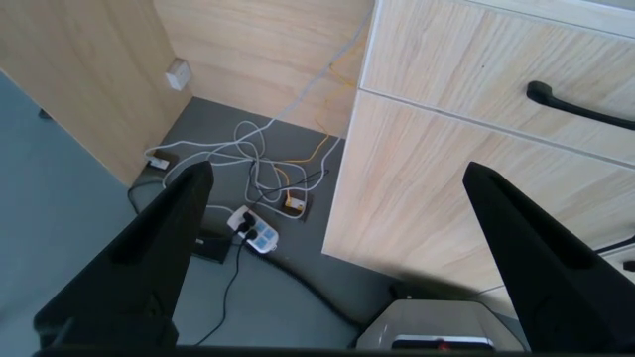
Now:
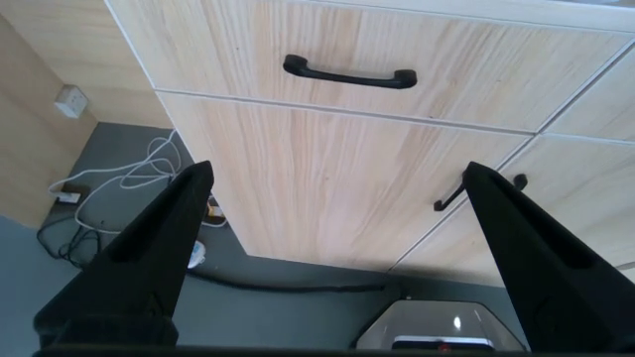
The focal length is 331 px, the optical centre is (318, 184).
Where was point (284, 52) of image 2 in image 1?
[533, 77]
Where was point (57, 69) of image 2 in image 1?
[175, 42]
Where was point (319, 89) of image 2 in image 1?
[542, 118]
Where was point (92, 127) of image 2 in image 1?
[187, 100]
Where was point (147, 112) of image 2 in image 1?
[243, 95]
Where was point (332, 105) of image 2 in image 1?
[541, 135]
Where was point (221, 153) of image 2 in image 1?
[380, 156]
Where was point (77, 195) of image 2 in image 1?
[166, 163]
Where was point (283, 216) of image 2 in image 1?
[392, 226]
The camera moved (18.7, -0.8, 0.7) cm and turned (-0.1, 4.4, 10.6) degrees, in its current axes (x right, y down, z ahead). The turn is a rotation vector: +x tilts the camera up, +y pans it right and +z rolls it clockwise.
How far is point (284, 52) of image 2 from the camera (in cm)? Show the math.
Match in image 1: (533, 77)
Lens distortion: small
With the camera's turn undone = (533, 77) rotated by (0.1, -4.4, -10.6) degrees = (477, 47)
Shift in x = 477 − 284 = 193 px
Pixels from centre = 477 − 318 = 159 px
Depth = (focal length × move right − pixels from centre × move ahead) / shift = (331 × 18.7 − 159 × 0.7) / 193 = (6189.7 − 111.3) / 193 = 6078.4 / 193 = 31.5 cm
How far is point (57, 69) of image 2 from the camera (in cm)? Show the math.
Match in image 1: (175, 42)
Lens distortion: small
With the camera's turn undone = (175, 42) rotated by (0.1, -4.4, -10.6) degrees = (119, 68)
Shift in x = 119 − 57 = 62 px
Pixels from centre = 119 − 318 = -199 px
Depth = (focal length × move right − pixels from centre × move ahead) / shift = (331 × 18.7 − (-199) × 0.7) / 62 = (6189.7 − (-139.3)) / 62 = 6329 / 62 = 102.1 cm
